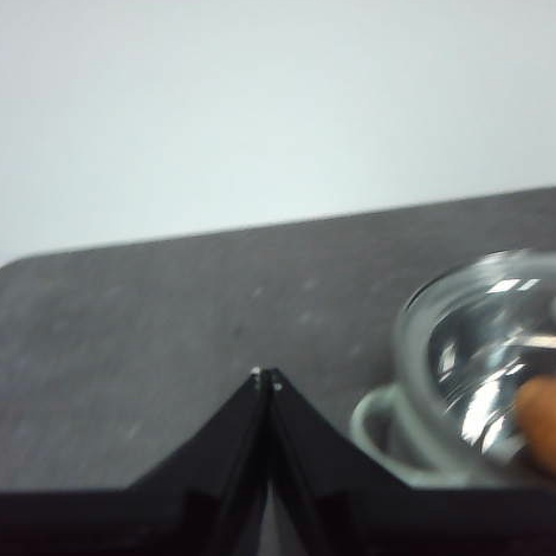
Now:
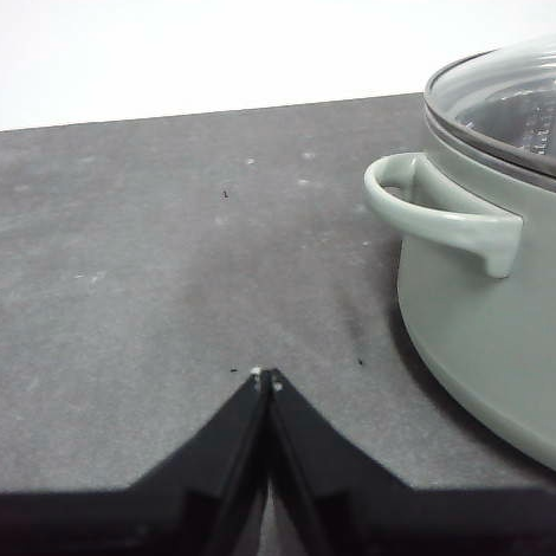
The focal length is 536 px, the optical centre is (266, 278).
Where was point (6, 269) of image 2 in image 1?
[55, 423]
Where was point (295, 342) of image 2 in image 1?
hidden
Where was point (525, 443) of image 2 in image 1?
out of view
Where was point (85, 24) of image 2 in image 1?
[109, 164]
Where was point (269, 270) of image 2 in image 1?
hidden
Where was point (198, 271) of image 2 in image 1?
hidden
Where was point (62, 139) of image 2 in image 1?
[90, 264]
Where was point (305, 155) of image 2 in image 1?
[306, 284]
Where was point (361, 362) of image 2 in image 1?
hidden
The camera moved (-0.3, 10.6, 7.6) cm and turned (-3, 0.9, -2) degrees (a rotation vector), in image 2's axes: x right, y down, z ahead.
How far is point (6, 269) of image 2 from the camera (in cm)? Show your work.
Same point in image 1: (55, 423)
Lens distortion: small
With the camera's turn undone = (55, 423) rotated by (3, -0.9, 2) degrees = (43, 387)
Parallax in y = 387 - 269 = 118 px
Pixels from centre = 387 - 278 = 109 px
Depth = (focal length * move down - pixels from centre * move ahead) / parallax = (536 * 10.6 - 109 * 7.6) / 118 = (5681.6 - 828.4) / 118 = 4853.2 / 118 = 41.1 cm
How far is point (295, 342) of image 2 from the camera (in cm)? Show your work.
Same point in image 1: hidden, so can't triangulate
Estimated depth: about 32.2 cm
